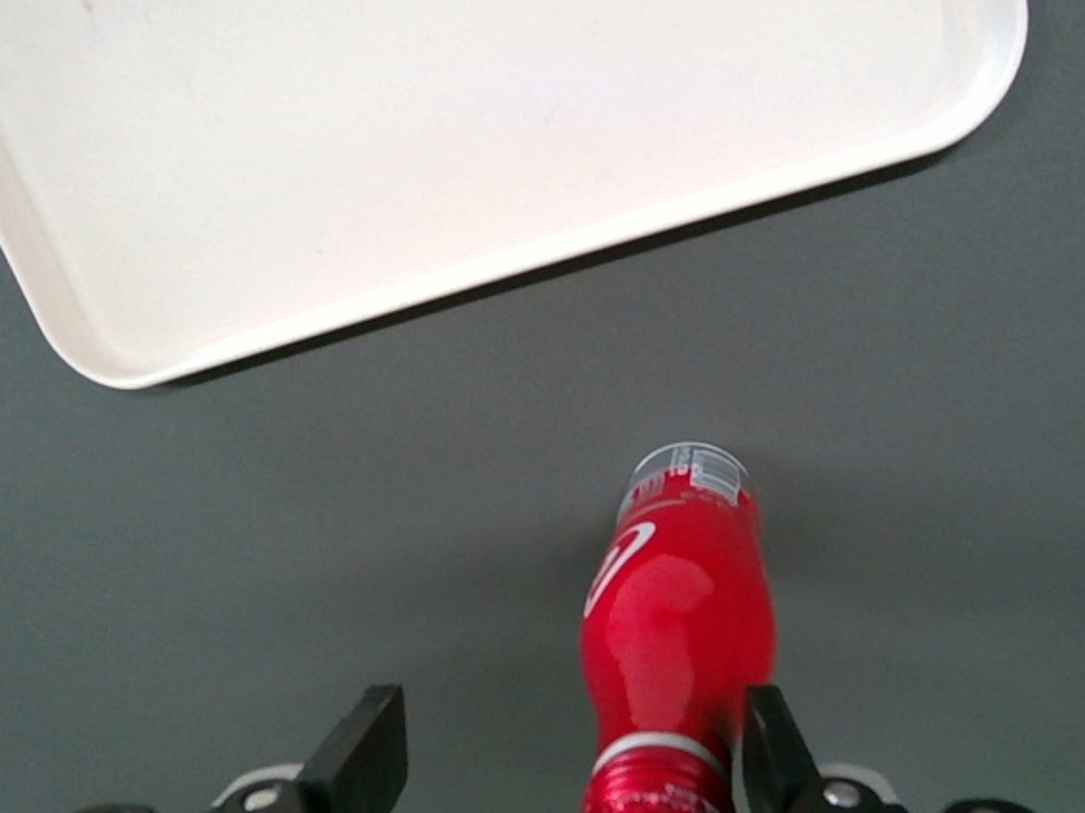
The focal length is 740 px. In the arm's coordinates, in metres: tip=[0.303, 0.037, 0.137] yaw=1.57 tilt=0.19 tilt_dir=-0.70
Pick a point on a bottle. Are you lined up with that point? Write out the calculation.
Bottle: at (680, 628)
Where the gripper would land: (583, 650)
Offset right in the image ≈ 0.024 m
Offset up in the image ≈ 0.010 m
Image right, in the arm's axes = (cos(yaw), sin(yaw)) = (cos(1.57), sin(1.57)) = (0.001, 1.000)
Image up, in the arm's axes = (-sin(yaw), cos(yaw)) = (-1.000, 0.001)
Move = offset right · image right + offset up · image up = 0.024 · (0.001, 1.000) + 0.010 · (-1.000, 0.001) = (-0.010, 0.024) m
Goal = tip + move = (0.303, 0.037) + (-0.010, 0.024) = (0.293, 0.061) m
Length of the move = √((-0.010)² + 0.024²) = 0.026 m
Lined up (within 0.02 m)? 0.026 ≥ 0.02, so no
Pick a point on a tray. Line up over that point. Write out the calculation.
Tray: at (230, 180)
Where the gripper would land: (583, 650)
Offset right in the image ≈ -0.154 m
Offset up in the image ≈ 0.124 m
Image right, in the arm's axes = (cos(yaw), sin(yaw)) = (cos(1.57), sin(1.57)) = (0.001, 1.000)
Image up, in the arm's axes = (-sin(yaw), cos(yaw)) = (-1.000, 0.001)
Move = offset right · image right + offset up · image up = -0.154 · (0.001, 1.000) + 0.124 · (-1.000, 0.001) = (-0.124, -0.154) m
Goal = tip + move = (0.303, 0.037) + (-0.124, -0.154) = (0.179, -0.117) m
Length of the move = √((-0.124)² + (-0.154)²) = 0.198 m
Lined up before moving (within 0.02 m)? 0.198 ≥ 0.02, so no
